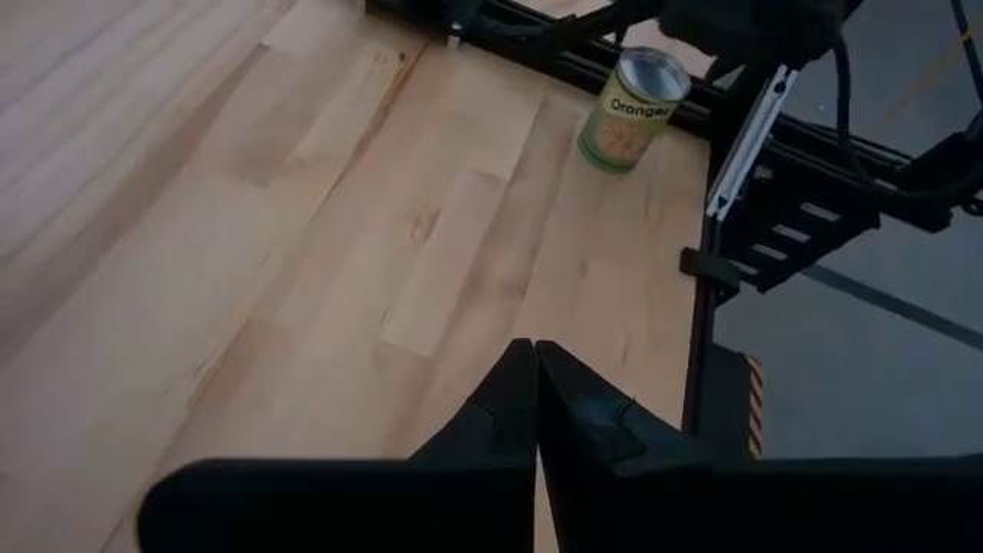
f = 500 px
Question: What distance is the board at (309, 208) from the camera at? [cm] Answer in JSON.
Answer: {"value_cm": 41.2}

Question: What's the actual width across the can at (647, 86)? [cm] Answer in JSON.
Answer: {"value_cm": 6.5}

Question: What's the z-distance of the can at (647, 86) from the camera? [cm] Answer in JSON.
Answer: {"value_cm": 43.2}

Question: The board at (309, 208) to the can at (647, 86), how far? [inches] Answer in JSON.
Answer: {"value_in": 12.1}

